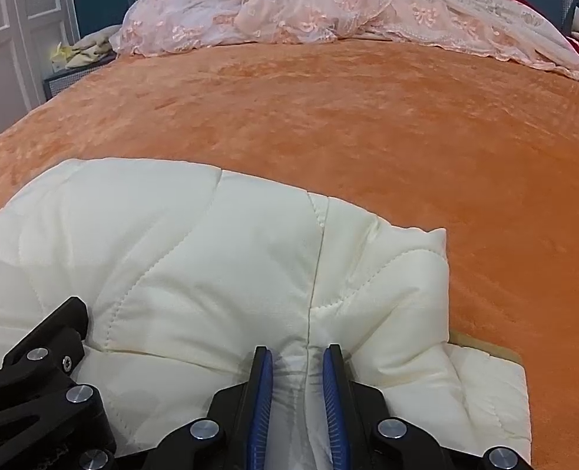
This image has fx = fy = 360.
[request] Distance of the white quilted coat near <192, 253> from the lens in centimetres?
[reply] Roughly 12.5 cm from the viewpoint.
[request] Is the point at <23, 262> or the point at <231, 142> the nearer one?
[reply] the point at <23, 262>
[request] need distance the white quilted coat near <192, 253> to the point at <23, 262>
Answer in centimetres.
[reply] Looks like 8.6 cm.
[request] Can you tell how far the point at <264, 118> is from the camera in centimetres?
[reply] Close to 39.5 cm.
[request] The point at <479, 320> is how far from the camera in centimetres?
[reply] Estimated at 16.5 cm.
